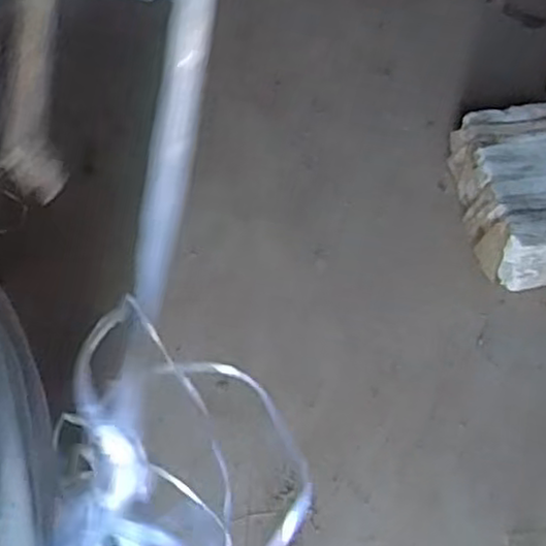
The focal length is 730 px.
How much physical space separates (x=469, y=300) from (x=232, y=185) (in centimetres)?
62.2

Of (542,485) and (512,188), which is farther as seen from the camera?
(512,188)

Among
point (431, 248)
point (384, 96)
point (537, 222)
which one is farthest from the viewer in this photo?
point (384, 96)

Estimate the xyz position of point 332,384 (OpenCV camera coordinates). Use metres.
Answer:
(0.124, 0.230, 1.513)

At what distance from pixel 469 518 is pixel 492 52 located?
4.179 feet

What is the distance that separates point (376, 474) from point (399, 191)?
0.69m

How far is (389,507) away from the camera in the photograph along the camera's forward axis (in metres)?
1.36

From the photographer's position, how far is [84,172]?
65.68 inches

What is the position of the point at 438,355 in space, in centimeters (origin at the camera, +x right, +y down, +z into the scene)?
(34.4, 17.1, 153.0)

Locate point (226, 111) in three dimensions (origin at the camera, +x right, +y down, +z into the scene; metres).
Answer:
(-0.120, -0.415, 1.851)

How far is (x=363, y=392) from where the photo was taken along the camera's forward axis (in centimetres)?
149.9

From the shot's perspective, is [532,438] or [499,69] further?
[499,69]

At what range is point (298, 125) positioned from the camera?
1.84 metres

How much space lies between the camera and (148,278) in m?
0.22

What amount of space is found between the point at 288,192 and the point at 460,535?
2.790ft

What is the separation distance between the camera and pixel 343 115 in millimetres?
1845

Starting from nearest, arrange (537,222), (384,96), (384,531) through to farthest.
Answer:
(384,531) < (537,222) < (384,96)

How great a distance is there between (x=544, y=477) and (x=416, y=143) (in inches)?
32.43

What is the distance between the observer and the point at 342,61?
1.88 meters

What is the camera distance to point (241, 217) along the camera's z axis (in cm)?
175.4

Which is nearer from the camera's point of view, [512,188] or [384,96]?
[512,188]

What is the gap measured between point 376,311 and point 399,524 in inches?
18.14

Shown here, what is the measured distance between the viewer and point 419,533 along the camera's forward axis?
4.421ft
